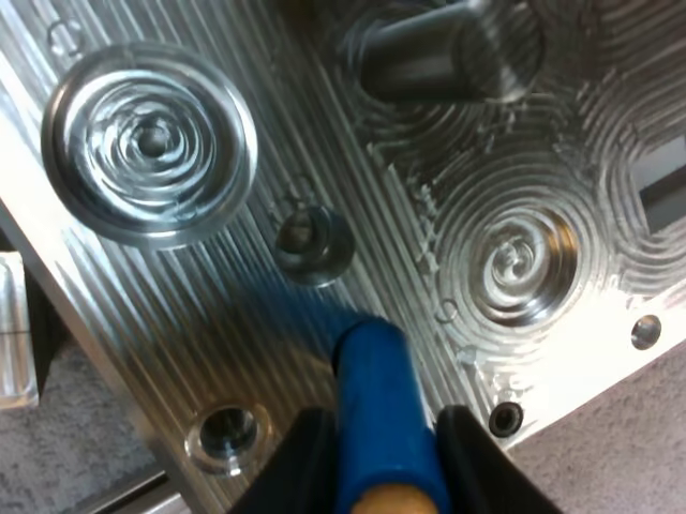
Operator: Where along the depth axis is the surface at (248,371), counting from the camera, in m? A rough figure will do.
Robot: 0.15 m
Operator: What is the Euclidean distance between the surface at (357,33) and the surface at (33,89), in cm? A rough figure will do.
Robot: 6 cm
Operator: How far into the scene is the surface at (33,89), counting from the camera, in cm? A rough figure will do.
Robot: 12 cm
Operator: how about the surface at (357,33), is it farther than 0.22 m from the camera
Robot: no
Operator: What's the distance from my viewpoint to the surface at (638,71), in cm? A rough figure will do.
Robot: 16 cm
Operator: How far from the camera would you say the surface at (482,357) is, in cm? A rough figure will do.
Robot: 17 cm
